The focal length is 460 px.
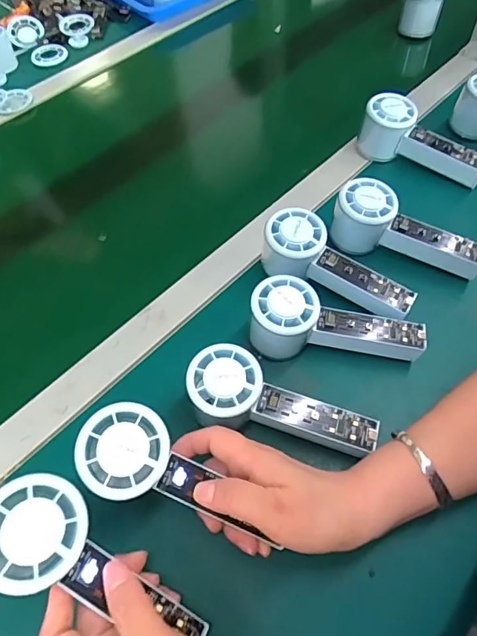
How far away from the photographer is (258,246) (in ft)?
1.638

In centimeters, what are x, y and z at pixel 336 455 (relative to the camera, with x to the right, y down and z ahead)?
(8.0, 11.0, 37.7)

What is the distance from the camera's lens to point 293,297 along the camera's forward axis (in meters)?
0.387

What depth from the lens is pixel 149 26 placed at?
2.472ft

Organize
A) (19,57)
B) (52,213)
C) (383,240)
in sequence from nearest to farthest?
(383,240)
(19,57)
(52,213)

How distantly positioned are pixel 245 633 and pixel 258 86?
4.376 feet

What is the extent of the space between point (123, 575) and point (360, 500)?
0.150 metres

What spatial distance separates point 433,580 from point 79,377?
0.323 metres

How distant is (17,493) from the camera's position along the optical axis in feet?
0.862

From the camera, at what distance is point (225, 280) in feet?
1.569

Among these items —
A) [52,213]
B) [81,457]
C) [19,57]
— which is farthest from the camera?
[52,213]

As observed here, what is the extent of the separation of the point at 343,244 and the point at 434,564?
29.4 centimetres

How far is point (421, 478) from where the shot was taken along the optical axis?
1.031ft

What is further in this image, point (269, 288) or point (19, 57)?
point (19, 57)

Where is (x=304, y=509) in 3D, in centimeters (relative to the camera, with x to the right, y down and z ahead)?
(4.0, 11.6, 28.6)

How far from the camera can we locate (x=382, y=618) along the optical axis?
12.86 inches

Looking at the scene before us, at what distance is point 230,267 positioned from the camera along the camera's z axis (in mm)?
492

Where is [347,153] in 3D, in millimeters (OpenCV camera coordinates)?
(139, -210, 565)

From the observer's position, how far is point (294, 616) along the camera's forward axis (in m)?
0.333

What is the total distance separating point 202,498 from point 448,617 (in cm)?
18.6

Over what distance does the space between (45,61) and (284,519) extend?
75.9cm

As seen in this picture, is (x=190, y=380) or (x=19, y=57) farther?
(x=19, y=57)

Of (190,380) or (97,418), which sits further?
(190,380)
